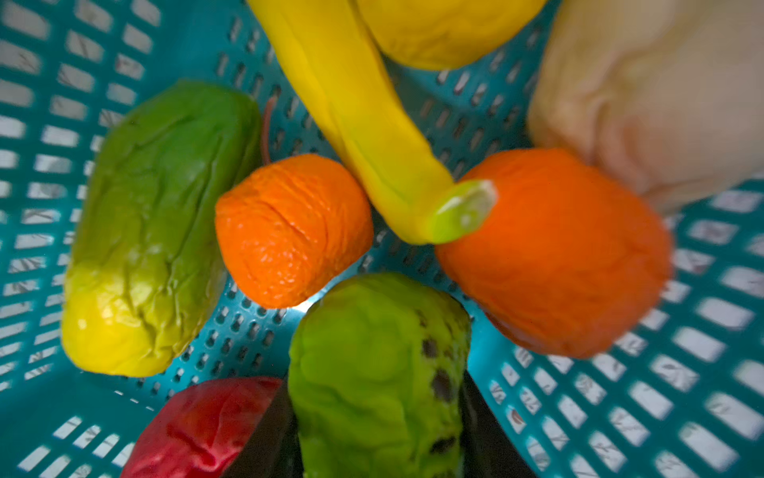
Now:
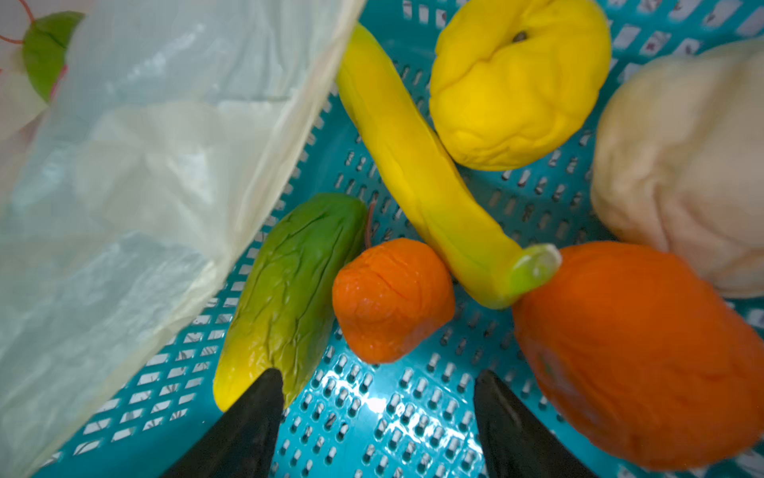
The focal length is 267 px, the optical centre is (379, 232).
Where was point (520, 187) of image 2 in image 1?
[456, 95]
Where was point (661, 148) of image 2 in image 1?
[621, 56]
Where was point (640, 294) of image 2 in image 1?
[561, 234]
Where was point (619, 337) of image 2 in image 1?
[532, 280]
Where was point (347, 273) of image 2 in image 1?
[227, 204]
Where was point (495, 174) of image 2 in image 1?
[429, 75]
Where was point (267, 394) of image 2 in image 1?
on the gripper
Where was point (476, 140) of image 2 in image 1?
[406, 16]
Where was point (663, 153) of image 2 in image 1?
[621, 62]
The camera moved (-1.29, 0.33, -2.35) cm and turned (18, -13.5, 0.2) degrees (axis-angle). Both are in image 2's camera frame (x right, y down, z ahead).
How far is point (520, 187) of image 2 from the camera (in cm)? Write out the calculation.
Match in image 1: (456, 95)
Lens distortion: small, but non-square pixels can throw off triangulation
Estimated depth ≈ 14.5 cm
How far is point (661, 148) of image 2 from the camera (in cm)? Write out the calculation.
Match in image 1: (621, 56)
Lens distortion: small, but non-square pixels can throw off triangulation
Estimated depth ≈ 8.5 cm
